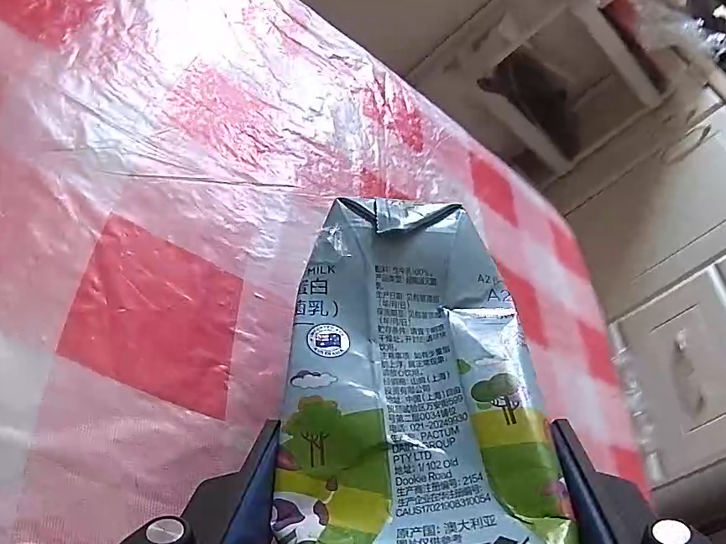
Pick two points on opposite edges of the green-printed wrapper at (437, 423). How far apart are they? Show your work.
Real span ~ 5.6 cm
Edges: (281, 435), (544, 416)
Apparent span = sqrt((544 - 281)**2 + (435 - 416)**2) = 264 px
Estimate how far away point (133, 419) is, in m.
0.118
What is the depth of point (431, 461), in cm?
9.9
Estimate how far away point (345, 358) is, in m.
0.116
